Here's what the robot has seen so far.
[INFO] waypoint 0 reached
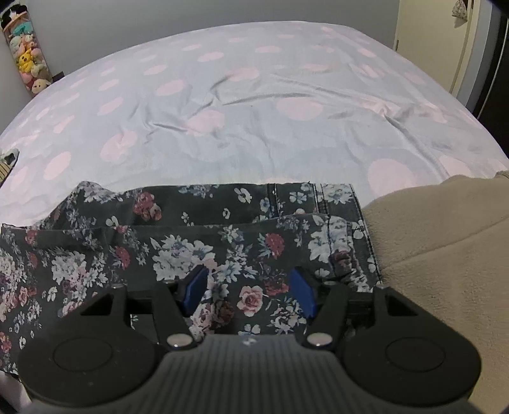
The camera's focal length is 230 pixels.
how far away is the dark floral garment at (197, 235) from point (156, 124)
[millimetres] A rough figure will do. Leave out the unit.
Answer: 238
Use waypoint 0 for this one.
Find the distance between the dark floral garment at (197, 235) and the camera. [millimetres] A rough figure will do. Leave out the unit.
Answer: 184
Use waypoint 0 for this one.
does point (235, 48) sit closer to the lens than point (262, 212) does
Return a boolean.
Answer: false
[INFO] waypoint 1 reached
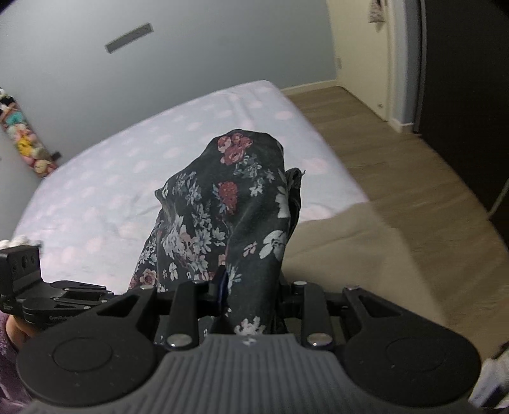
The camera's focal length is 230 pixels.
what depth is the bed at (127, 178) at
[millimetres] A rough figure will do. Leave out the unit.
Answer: 841
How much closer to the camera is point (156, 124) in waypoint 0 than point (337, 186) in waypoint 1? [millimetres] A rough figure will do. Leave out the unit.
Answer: 285
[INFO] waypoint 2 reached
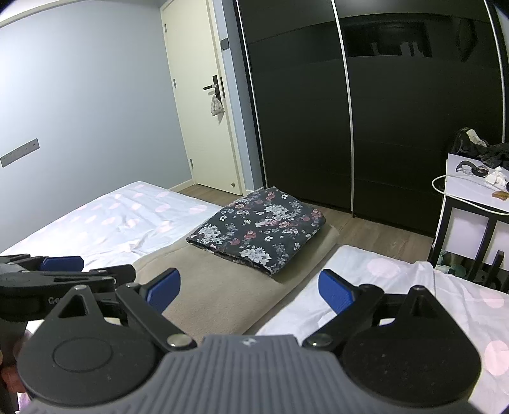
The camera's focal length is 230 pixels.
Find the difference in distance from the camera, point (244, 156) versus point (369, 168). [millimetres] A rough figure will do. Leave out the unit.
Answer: 634
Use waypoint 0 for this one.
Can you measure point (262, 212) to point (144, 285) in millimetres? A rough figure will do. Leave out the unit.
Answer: 117
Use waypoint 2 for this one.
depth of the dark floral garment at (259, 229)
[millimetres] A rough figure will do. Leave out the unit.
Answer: 502
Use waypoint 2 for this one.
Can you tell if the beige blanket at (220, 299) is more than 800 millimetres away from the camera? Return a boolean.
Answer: false
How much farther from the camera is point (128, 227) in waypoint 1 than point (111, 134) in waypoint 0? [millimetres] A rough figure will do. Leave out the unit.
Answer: 327
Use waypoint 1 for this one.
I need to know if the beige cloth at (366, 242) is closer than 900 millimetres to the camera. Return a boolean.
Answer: true
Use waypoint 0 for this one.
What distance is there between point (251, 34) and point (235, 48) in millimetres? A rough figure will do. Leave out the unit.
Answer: 170
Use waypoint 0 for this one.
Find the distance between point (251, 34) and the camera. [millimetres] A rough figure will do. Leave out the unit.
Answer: 598
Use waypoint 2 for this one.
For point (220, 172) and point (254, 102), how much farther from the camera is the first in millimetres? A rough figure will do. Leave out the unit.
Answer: 573
